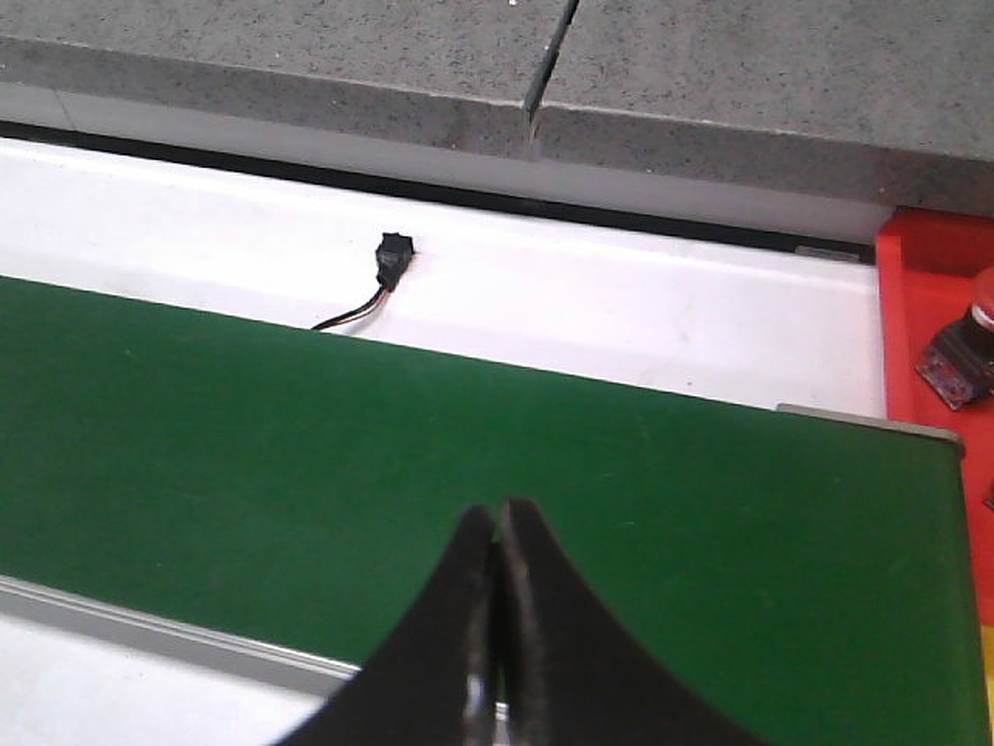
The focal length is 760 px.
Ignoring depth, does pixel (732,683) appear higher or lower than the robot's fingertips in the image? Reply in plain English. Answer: Pixel (732,683) is lower in the image.
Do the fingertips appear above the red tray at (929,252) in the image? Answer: No.
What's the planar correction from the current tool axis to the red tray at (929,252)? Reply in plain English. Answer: To center the red tray at (929,252) on the tool axis, the gripper moves 254 mm to the right and 33 mm down.
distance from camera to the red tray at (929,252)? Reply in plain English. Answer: From where the picture was taken, the red tray at (929,252) is about 459 mm away.
